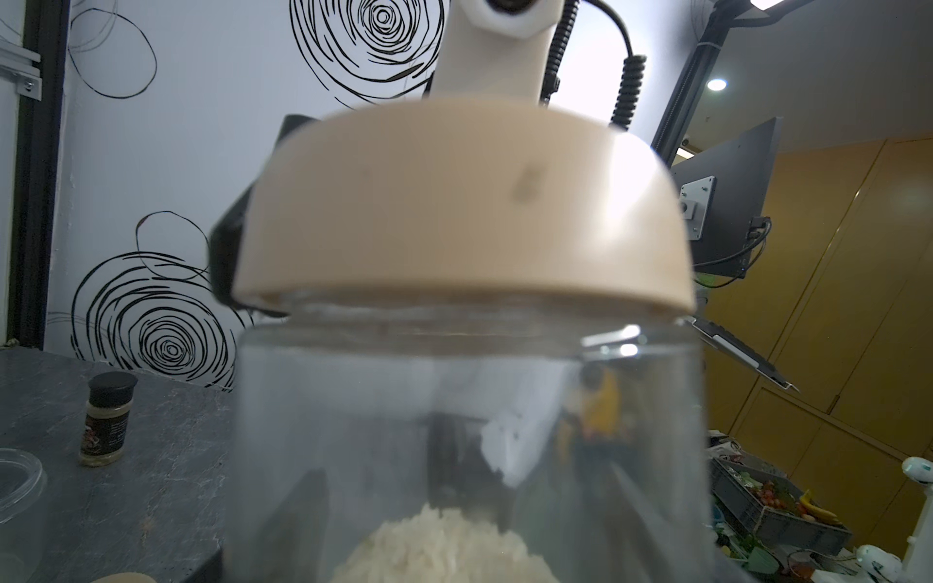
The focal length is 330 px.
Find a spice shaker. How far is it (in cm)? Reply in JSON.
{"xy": [112, 387], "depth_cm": 39.3}
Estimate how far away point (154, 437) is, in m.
0.47
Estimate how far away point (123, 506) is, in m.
0.38
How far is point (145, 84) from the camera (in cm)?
52.3
